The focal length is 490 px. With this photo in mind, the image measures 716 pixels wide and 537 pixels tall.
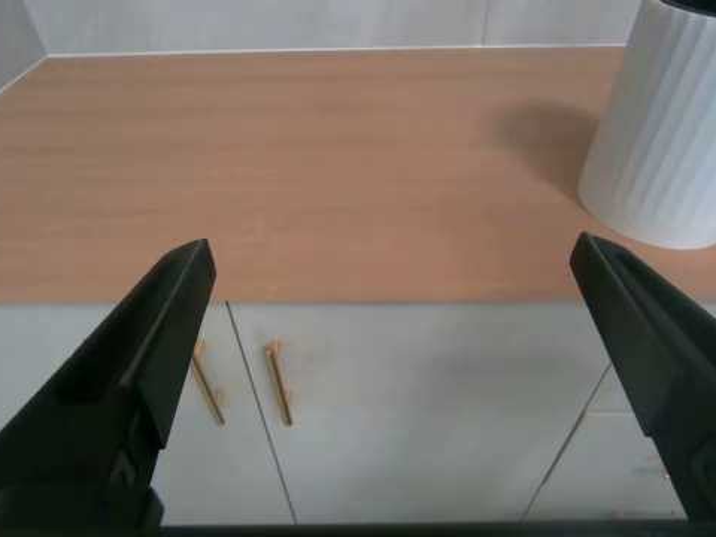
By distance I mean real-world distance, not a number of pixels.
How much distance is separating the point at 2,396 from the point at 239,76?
56.4 cm

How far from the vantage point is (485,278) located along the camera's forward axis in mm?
447

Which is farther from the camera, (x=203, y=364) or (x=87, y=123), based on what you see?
(x=87, y=123)

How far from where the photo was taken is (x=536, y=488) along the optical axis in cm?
85.2

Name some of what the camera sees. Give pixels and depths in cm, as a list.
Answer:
- holder [703,121]: 38.6 cm

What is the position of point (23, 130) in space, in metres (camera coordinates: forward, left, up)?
(0.669, 0.463, 0.191)

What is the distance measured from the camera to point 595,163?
19.38 inches

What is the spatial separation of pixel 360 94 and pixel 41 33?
23.50 inches

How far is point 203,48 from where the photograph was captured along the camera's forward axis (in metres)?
0.873

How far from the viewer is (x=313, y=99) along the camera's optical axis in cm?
72.4

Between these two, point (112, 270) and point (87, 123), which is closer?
point (112, 270)

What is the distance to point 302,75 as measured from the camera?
0.791 meters

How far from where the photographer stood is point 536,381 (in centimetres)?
55.6

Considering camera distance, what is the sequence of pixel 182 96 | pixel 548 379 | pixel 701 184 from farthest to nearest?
pixel 182 96 > pixel 548 379 > pixel 701 184

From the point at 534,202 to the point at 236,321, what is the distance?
33.9cm

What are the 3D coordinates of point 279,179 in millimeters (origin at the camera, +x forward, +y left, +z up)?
(566, 90, 103)

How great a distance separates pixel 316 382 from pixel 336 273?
0.163 metres

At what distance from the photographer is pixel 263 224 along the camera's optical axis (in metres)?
0.506
